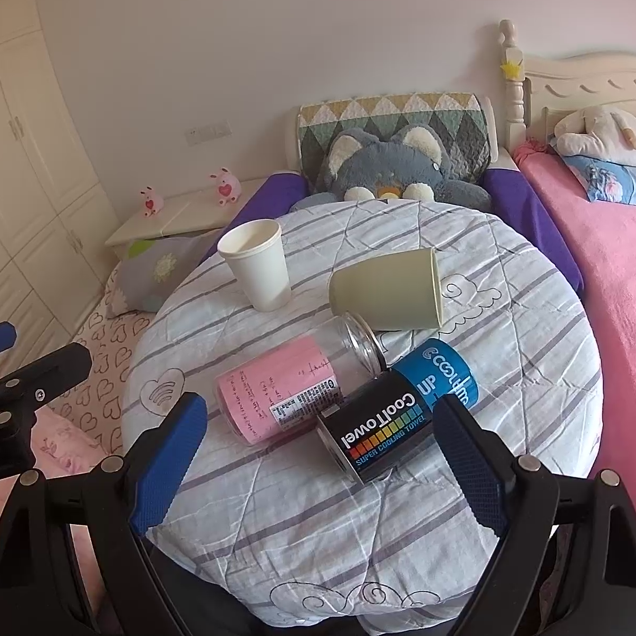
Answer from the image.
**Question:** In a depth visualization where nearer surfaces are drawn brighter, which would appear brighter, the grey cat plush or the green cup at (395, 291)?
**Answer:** The green cup

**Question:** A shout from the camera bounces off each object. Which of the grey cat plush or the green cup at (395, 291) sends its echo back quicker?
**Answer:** The green cup

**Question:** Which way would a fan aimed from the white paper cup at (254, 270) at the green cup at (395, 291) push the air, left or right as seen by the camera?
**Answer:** Right

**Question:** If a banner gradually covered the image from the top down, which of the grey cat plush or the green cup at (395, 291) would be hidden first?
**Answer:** The grey cat plush

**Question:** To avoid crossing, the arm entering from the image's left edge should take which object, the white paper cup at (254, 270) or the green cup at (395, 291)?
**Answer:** The white paper cup

